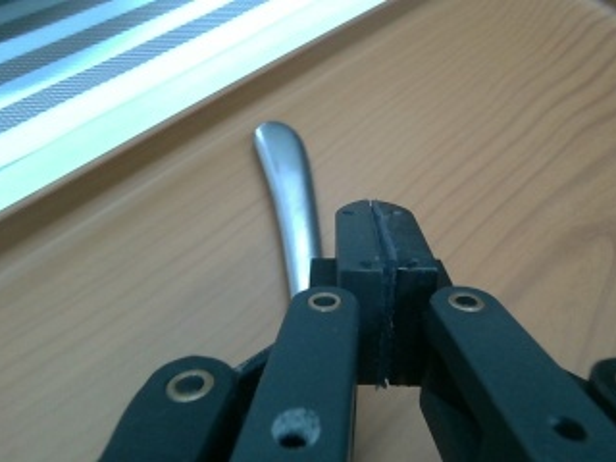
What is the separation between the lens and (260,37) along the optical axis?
202mm

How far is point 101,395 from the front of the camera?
11.3 centimetres

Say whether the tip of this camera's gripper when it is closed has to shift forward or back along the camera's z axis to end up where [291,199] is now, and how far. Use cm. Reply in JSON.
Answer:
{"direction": "forward", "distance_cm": 3.0}

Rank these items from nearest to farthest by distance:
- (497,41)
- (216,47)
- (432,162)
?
1. (432,162)
2. (216,47)
3. (497,41)

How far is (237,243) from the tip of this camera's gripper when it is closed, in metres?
0.048

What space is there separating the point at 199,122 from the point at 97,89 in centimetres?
5.1

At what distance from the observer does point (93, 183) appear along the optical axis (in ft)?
0.453

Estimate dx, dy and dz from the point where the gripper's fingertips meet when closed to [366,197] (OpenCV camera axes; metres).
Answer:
(0.007, -0.015, 0.044)

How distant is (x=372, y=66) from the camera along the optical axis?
193mm

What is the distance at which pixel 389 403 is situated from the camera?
11.9cm

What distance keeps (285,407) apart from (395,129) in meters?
0.146

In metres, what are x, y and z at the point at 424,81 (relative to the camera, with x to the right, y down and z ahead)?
(0.055, -0.070, 0.192)

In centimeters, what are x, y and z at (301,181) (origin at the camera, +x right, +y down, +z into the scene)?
(-0.2, -1.7, 14.5)

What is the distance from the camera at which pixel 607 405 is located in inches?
1.99

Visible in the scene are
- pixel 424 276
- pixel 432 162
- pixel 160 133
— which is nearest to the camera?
pixel 424 276

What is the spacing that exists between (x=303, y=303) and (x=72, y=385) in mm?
80

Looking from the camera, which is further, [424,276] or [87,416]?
[87,416]

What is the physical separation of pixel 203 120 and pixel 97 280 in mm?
67

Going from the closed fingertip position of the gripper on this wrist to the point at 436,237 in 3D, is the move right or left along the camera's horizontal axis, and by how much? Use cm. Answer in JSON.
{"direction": "right", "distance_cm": 3.1}

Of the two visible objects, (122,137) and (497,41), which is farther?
(497,41)

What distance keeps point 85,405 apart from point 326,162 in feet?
0.358

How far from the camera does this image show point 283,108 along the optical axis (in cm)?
17.3

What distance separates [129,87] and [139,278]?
89mm

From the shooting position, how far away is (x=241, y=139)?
0.531 ft

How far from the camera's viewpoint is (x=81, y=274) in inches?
5.06

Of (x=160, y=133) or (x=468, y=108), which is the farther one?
(x=468, y=108)

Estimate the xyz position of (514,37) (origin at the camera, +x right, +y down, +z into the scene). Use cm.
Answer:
(11.3, -10.5, 22.1)
